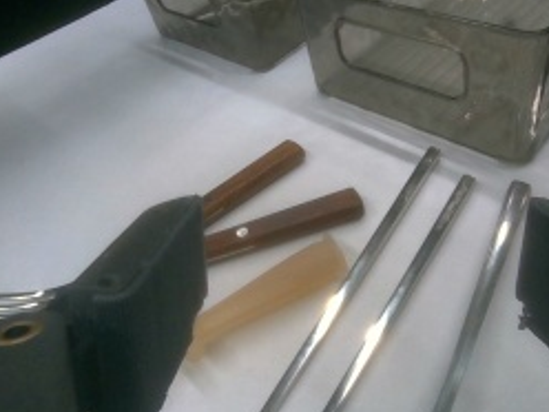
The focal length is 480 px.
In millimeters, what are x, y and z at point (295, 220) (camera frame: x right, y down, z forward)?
(11, 7, 241)

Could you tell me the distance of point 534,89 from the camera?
0.672 ft

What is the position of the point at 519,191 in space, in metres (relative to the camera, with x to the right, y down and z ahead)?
(0.120, -0.007, 0.226)

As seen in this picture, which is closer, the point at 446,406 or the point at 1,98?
the point at 446,406

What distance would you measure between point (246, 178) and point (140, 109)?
0.459 feet

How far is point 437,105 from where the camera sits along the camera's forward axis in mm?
251

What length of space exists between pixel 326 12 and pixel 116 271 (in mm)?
234

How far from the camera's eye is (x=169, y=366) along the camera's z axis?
0.263 ft

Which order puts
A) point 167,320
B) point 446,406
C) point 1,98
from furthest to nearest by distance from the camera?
point 1,98 > point 446,406 > point 167,320

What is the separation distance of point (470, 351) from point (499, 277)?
38 millimetres

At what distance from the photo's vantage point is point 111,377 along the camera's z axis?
0.068 meters

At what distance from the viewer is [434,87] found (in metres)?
0.247

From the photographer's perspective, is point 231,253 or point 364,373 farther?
point 231,253

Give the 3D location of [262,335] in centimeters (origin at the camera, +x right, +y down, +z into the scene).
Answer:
(-0.5, 5.6, 21.2)

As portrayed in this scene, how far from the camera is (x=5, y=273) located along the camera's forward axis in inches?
11.03

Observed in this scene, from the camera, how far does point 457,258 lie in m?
0.213

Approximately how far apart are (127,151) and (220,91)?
8.0 centimetres

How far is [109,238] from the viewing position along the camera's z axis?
27.9cm

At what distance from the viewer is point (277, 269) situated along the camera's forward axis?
21.9 cm

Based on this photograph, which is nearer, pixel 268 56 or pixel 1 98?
pixel 268 56

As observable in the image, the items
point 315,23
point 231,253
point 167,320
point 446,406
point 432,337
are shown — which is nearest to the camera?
point 167,320

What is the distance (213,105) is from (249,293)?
177 millimetres

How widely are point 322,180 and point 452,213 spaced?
0.246 feet
